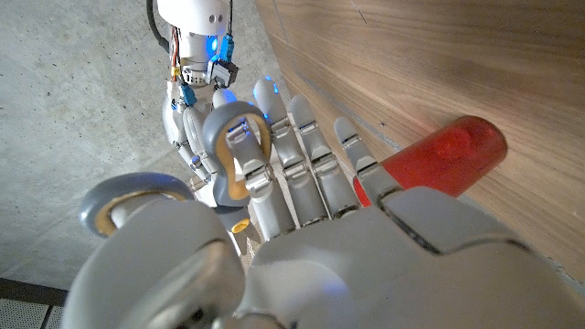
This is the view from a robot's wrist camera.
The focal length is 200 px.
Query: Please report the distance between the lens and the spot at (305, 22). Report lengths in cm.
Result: 44.3
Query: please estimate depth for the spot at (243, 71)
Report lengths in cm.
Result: 84.0
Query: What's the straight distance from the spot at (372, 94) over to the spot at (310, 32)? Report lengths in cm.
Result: 20.7
